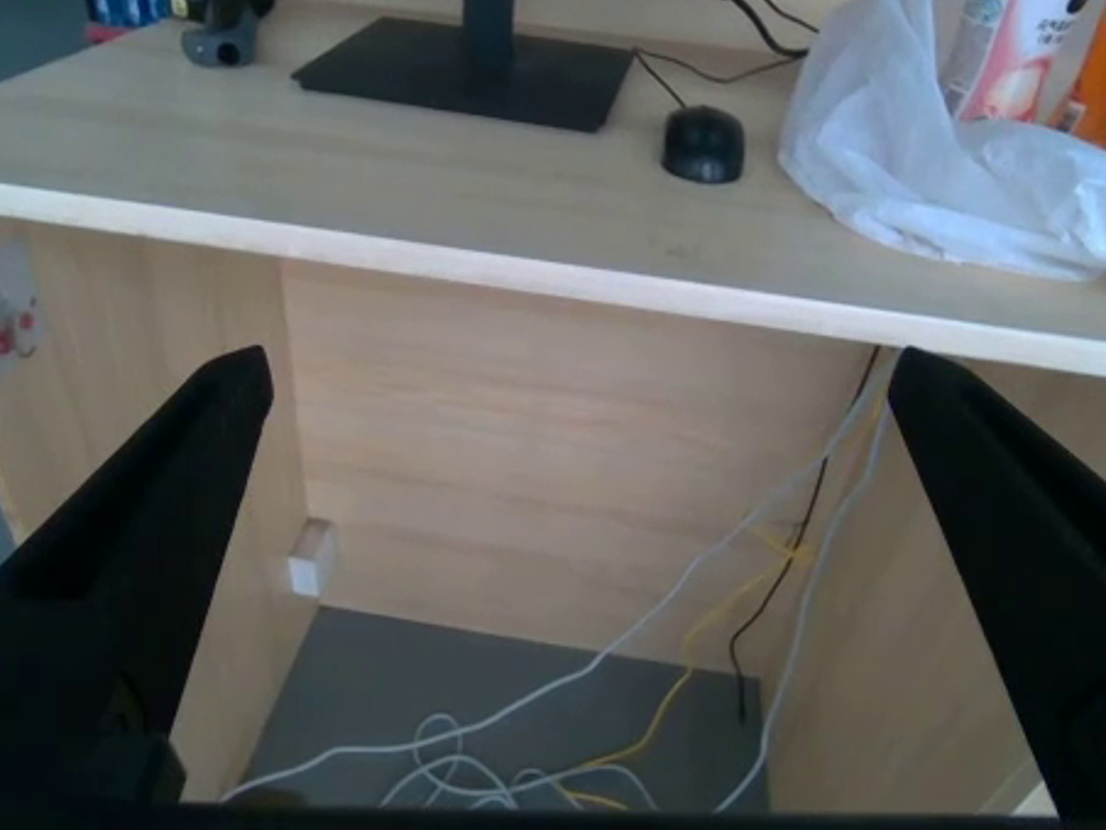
Is the black computer mouse more than 12 cm in width? Yes or no?
no
How far apart, point to point, are the black computer mouse and the pale wooden counter (cm)?
21.5 cm
Work out how far the black computer mouse is from the camera's viewpoint. In cm, please.
50.7 cm
Estimate the true distance between the black handheld barcode scanner and the translucent white plastic shopping bag. In cm, please.
54.3 cm
